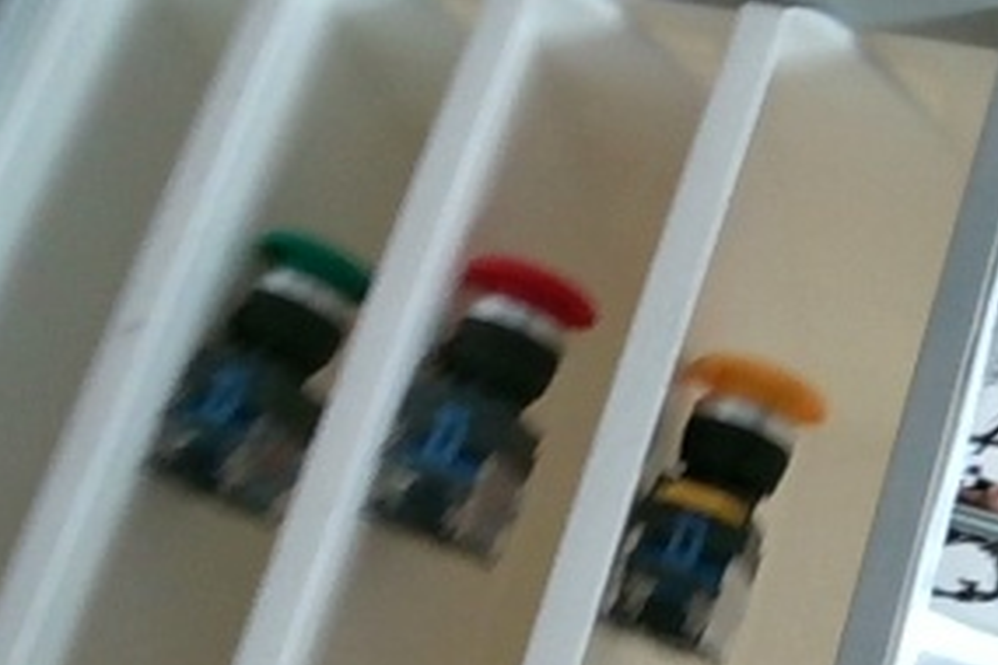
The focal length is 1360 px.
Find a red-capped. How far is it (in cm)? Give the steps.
Pixel: (499, 274)
Opposite edges: (472, 264), (598, 315)
Apparent size = sqrt((598 - 472)^2 + (315 - 264)^2) = 136 px
Actual size: about 3.7 cm
Distance from the camera = focal length * actual size / apparent size = 1360 * 3.7 / 136 = 37.0 cm
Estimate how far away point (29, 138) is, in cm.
38.2
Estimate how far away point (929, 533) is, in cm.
28.5
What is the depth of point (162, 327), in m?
0.353
